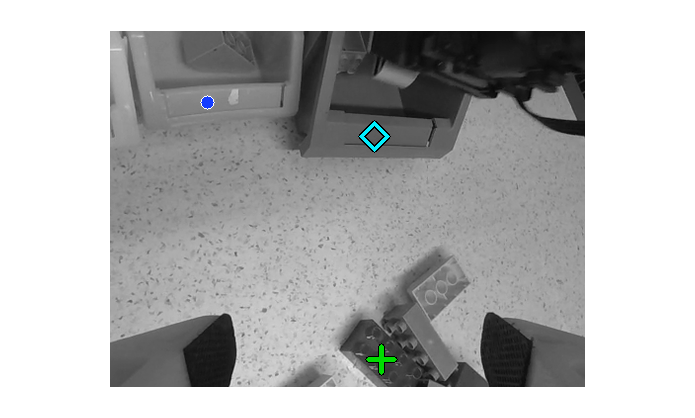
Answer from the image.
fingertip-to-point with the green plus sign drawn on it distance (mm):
228
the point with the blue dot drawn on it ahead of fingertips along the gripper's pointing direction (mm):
216
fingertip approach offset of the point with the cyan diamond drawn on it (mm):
251
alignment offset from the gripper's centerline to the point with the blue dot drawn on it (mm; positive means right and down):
[-115, -5]
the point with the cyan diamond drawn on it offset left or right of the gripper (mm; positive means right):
+11
